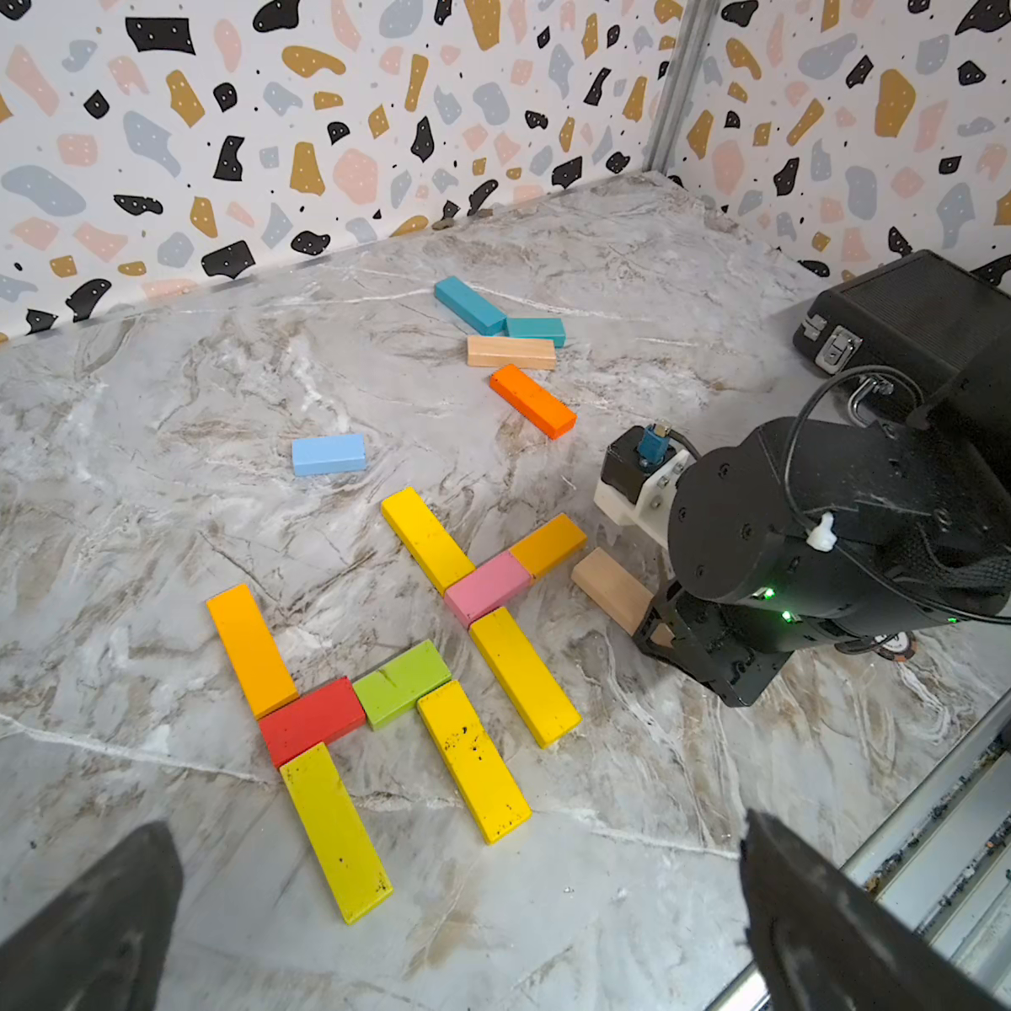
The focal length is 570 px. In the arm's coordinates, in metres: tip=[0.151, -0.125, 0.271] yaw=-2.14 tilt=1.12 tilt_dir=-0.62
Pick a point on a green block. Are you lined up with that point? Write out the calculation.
Green block: at (391, 689)
Going straight down, the gripper lands at: (415, 941)
Gap right in the image ≈ -0.021 m
Gap up in the image ≈ 0.126 m
Image right, in the arm's axes = (cos(yaw), sin(yaw)) = (cos(-2.14), sin(-2.14)) = (-0.539, -0.842)
Image up, in the arm's axes = (-sin(yaw), cos(yaw)) = (0.842, -0.539)
Move = gap right × image right + gap up × image up = -0.021 × (-0.539, -0.842) + 0.126 × (0.842, -0.539) = (0.117, -0.050) m
New position = tip + move = (0.151, -0.125) + (0.117, -0.050) = (0.268, -0.175) m
Length of the move = √(0.117² + (-0.050)²) = 0.127 m
Lined up (within 0.02 m)? 0.127 ≥ 0.02, so no
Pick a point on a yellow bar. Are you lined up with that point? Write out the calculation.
Yellow bar: at (351, 865)
Going straight down, the gripper lands at: (415, 941)
Gap right in the image ≈ -0.037 m
Gap up in the image ≈ 0.032 m
Image right, in the arm's axes = (cos(yaw), sin(yaw)) = (cos(-2.14), sin(-2.14)) = (-0.539, -0.842)
Image up, in the arm's axes = (-sin(yaw), cos(yaw)) = (0.842, -0.539)
Move = gap right × image right + gap up × image up = -0.037 × (-0.539, -0.842) + 0.032 × (0.842, -0.539) = (0.047, 0.014) m
New position = tip + move = (0.151, -0.125) + (0.047, 0.014) = (0.198, -0.111) m
Length of the move = √(0.047² + 0.014²) = 0.049 m
Lined up (within 0.02 m)? 0.049 ≥ 0.02, so no
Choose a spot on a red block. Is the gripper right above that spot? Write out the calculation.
Red block: at (312, 721)
Going straight down, the gripper lands at: (415, 941)
Gap right in the image ≈ -0.069 m
Gap up in the image ≈ 0.106 m
Image right, in the arm's axes = (cos(yaw), sin(yaw)) = (cos(-2.14), sin(-2.14)) = (-0.539, -0.842)
Image up, in the arm's axes = (-sin(yaw), cos(yaw)) = (0.842, -0.539)
Move = gap right × image right + gap up × image up = -0.069 × (-0.539, -0.842) + 0.106 × (0.842, -0.539) = (0.126, 0.001) m
New position = tip + move = (0.151, -0.125) + (0.126, 0.001) = (0.277, -0.124) m
Length of the move = √(0.126² + 0.001²) = 0.126 m
Lined up (within 0.02 m)? 0.126 ≥ 0.02, so no
